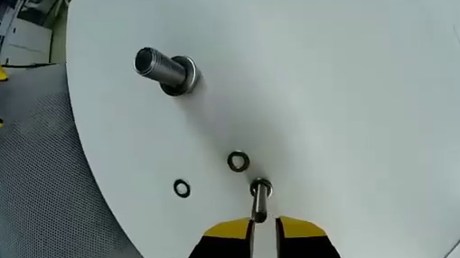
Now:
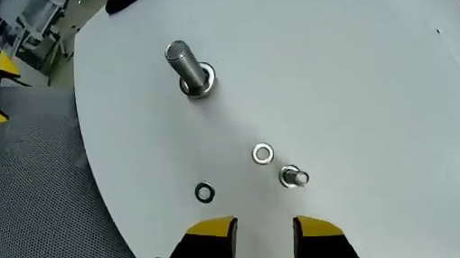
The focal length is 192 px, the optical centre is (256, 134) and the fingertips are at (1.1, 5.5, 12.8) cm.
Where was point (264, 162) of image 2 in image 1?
[239, 169]
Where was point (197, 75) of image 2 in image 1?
[174, 76]
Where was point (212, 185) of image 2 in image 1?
[188, 182]
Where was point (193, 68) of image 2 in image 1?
[169, 70]
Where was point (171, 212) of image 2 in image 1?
[153, 202]
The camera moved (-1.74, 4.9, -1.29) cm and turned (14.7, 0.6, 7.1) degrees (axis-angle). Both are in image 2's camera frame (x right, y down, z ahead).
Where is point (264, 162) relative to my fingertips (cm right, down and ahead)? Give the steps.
Match in image 1: (239, 169)
Lens distortion: small
Corrected for the turn = (239, 169) rotated by (-14.7, -0.6, -7.1) degrees = (243, 226)
Disparity in y = 226 - 162 = 64 px
Pixels from centre = 226 - 134 = 92 px
Depth = (focal length · move down - pixels from centre · move ahead) / disparity = (192 · 4.9 - 92 · (-1.29)) / 64 = (940.8 - (-118.68)) / 64 = 1059.48 / 64 = 16.6 cm
Right of the camera = (x - centre x) · depth / focal length = (264 - 256) · 16.6 / 192 = 0.7 cm
Down from the camera = (y - centre y) · depth / focal length = (162 - 134) · 16.6 / 192 = 2.4 cm
From the fingertips = (right, down, depth) - fingertips = (0.7, 2.4, 16.6) - (1.1, 5.5, 12.8) = (-0.4, -3.1, 3.8) cm
If I closed now, would that point be between the fingertips? no
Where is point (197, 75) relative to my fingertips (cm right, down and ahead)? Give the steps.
Match in image 1: (174, 76)
Lens distortion: noticeable, but triangulation still works here
Corrected for the turn = (174, 76) rotated by (-14.7, -0.6, -7.1) degrees = (171, 137)
Disparity in y = 137 - 75 = 62 px
Pixels from centre = 137 - 134 = 3 px
Depth = (focal length · move down - pixels from centre · move ahead) / disparity = (192 · 4.9 - 3 · (-1.29)) / 62 = (940.8 - (-3.87)) / 62 = 944.67 / 62 = 15.2 cm
Right of the camera ≈ -5.0 cm
Down from the camera ≈ -5.1 cm
From the fingertips = (right, down, depth) - fingertips = (-5.0, -5.1, 15.2) - (1.1, 5.5, 12.8) = (-6.1, -10.6, 2.4) cm
If I closed now, would that point be between the fingertips? no
